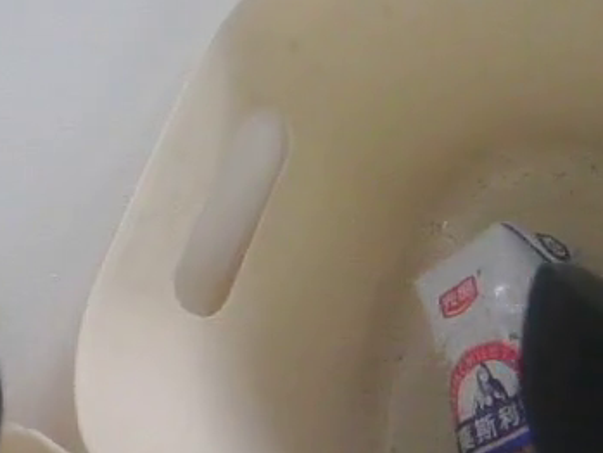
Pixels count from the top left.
Distance of the spot at (289, 63) from the lens? I need it in inches.
=> 12.0 inches.
Distance of the spot at (227, 279) from the lens? I need it in inches.
=> 12.6 inches.
Distance of the spot at (54, 379) from the lens? I need it in inches.
=> 12.1 inches.
Distance of the spot at (349, 21) from the lens? I need it in inches.
=> 11.6 inches.
Distance of the spot at (356, 408) from the lens? I need it in inches.
=> 13.2 inches.
Distance of the spot at (63, 154) from the lens? I need it in inches.
=> 11.0 inches.
Along the viewing direction, how far away is the spot at (294, 204)? I need it in inches.
=> 13.1 inches.
